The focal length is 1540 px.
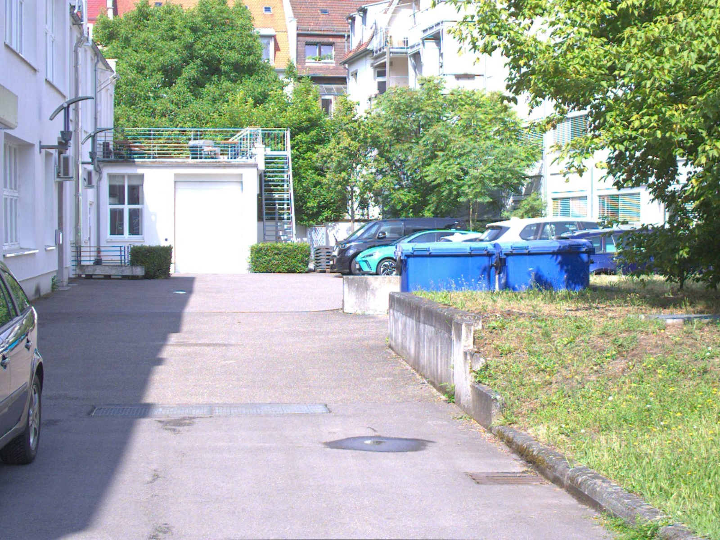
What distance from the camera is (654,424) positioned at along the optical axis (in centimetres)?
1134

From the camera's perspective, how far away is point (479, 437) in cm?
1260

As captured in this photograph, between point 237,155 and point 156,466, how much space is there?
55.7 m

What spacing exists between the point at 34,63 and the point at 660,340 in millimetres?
17513

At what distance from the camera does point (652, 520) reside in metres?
8.20

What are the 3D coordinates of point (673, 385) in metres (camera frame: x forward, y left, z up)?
(12.04, -2.45, -0.90)

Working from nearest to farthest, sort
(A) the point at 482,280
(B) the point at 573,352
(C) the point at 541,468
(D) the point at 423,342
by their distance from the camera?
1. (C) the point at 541,468
2. (B) the point at 573,352
3. (D) the point at 423,342
4. (A) the point at 482,280

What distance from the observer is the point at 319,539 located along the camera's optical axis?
26.8 ft

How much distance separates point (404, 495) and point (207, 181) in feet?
155

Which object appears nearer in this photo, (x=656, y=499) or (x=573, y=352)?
(x=656, y=499)

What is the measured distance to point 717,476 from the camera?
9.23 m

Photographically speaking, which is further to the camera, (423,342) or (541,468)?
(423,342)

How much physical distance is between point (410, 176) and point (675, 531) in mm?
56075

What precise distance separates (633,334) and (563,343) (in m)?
0.64

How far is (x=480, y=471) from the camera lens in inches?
430

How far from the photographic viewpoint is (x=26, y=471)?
10.3 m

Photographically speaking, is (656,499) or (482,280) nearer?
(656,499)

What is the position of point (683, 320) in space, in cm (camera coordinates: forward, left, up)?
(1495, -313, -48)

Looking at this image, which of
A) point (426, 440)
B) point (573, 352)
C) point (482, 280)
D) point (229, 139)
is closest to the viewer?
point (426, 440)

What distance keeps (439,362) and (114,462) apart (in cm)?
570

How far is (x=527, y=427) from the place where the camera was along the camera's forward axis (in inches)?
483

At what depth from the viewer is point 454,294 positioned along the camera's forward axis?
1834 centimetres

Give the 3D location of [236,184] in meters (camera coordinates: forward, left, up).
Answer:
(56.52, 4.51, 3.12)
